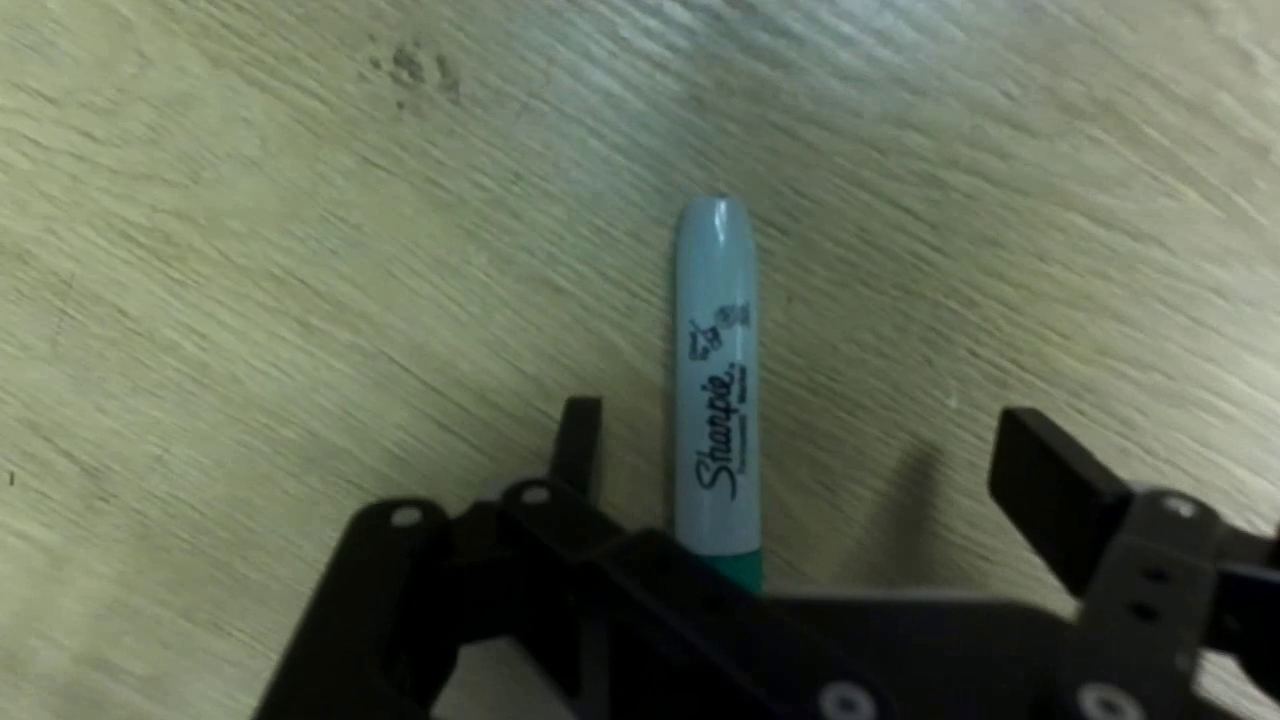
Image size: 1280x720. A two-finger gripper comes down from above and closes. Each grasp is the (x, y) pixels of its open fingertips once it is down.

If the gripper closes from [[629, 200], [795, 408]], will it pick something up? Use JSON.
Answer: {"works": false, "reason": "slips"}

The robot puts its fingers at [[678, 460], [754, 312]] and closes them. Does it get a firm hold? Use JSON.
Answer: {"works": false, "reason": "too_narrow"}

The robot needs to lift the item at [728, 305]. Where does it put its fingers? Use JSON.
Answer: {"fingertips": [[632, 389], [800, 386]]}

